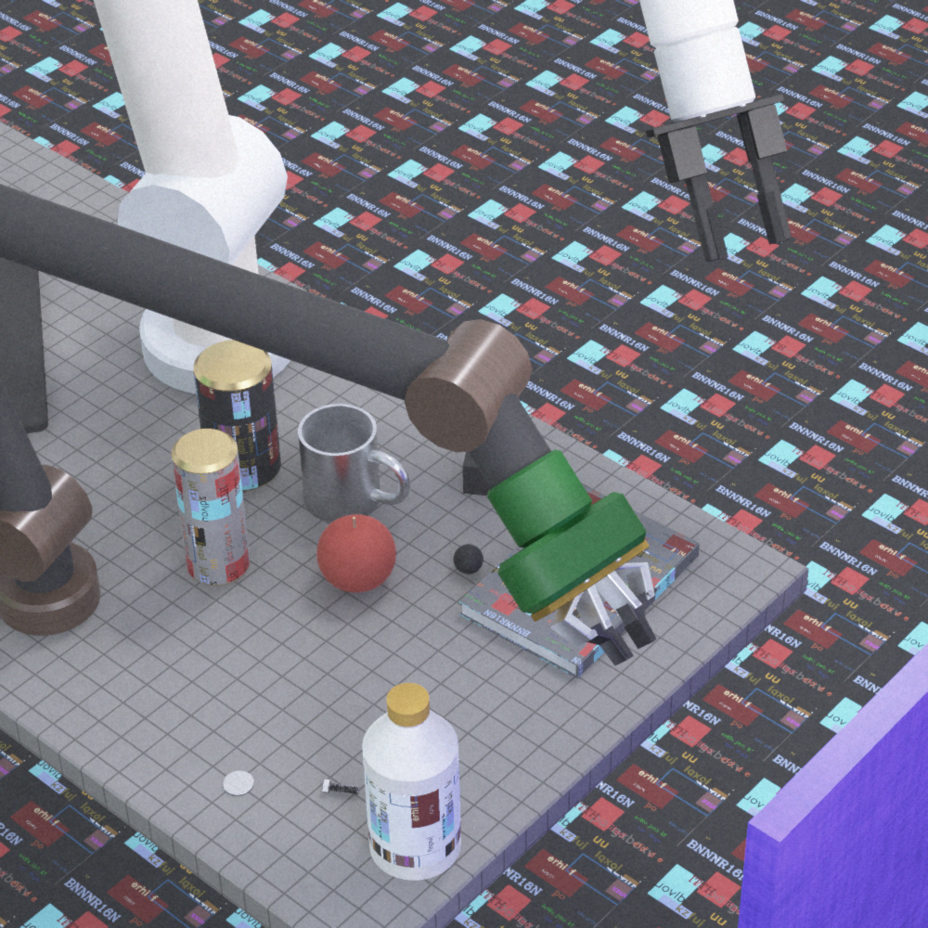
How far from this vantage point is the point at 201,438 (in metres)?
1.898

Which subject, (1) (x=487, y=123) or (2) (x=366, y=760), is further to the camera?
(1) (x=487, y=123)

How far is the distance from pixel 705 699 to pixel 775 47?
1.388 meters

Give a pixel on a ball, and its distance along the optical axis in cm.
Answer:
(468, 559), 195.1 cm

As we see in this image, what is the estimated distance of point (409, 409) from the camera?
1648mm

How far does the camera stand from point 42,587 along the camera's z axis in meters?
1.907

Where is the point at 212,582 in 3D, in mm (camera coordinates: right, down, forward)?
(-208, 98, 1955)

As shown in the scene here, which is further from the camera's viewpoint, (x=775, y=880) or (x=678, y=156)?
(x=678, y=156)

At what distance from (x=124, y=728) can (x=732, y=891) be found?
882 millimetres

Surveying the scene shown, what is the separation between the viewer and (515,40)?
3741 mm

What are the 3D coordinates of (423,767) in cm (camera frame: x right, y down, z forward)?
(-2.8, 21.3, 165.8)

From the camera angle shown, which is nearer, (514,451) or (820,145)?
(514,451)

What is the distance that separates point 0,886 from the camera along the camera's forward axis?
2.515 m

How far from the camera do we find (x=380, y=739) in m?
1.665

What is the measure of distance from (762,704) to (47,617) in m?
1.044

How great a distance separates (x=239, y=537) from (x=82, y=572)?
131 mm

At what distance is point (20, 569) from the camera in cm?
187.8

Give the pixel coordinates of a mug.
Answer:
[344,463]

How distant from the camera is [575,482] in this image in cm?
164.1
